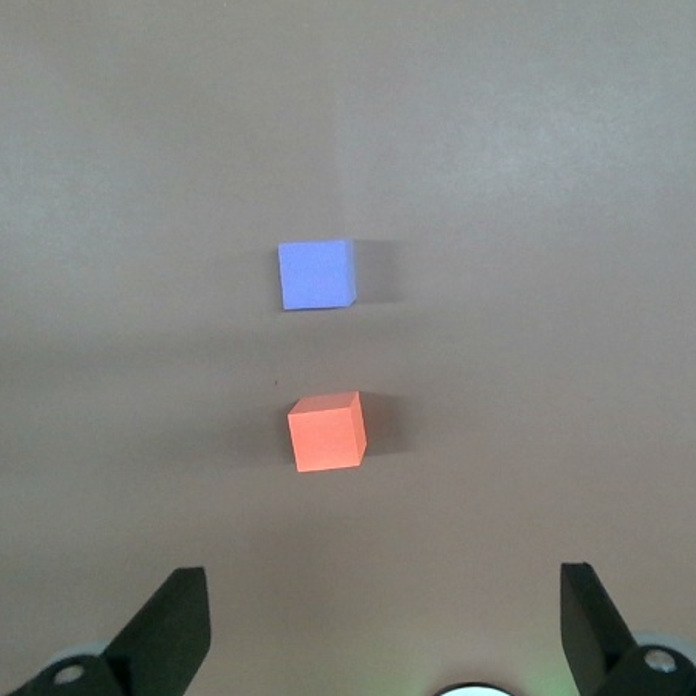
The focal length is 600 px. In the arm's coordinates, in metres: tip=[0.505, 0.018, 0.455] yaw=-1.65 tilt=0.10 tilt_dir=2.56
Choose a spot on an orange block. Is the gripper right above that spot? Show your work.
Orange block: pixel (325, 423)
Spot straight below the gripper: (432, 322)
Error right in the image ≈ -0.101 m
Error up in the image ≈ -0.087 m
Image right, in the arm's axes = (cos(yaw), sin(yaw)) = (cos(-1.65), sin(-1.65)) = (-0.079, -0.997)
Image up, in the arm's axes = (-sin(yaw), cos(yaw)) = (0.997, -0.079)
Move = error right × image right + error up × image up = -0.101 × (-0.079, -0.997) + (-0.087) × (0.997, -0.079) = (-0.079, 0.108) m
Goal = tip + move = (0.505, 0.018) + (-0.079, 0.108) = (0.426, 0.126) m
Distance to move = √((-0.079)² + 0.108²) = 0.134 m
Lined up (within 0.02 m)? 0.134 ≥ 0.02, so no
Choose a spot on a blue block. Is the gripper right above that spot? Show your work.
Blue block: pixel (316, 268)
Spot straight below the gripper: (432, 322)
Error right in the image ≈ -0.103 m
Error up in the image ≈ 0.059 m
Image right, in the arm's axes = (cos(yaw), sin(yaw)) = (cos(-1.65), sin(-1.65)) = (-0.079, -0.997)
Image up, in the arm's axes = (-sin(yaw), cos(yaw)) = (0.997, -0.079)
Move = error right × image right + error up × image up = -0.103 × (-0.079, -0.997) + 0.059 × (0.997, -0.079) = (0.067, 0.098) m
Goal = tip + move = (0.505, 0.018) + (0.067, 0.098) = (0.572, 0.116) m
Distance to move = √(0.067² + 0.098²) = 0.119 m
Lined up (within 0.02 m)? 0.119 ≥ 0.02, so no
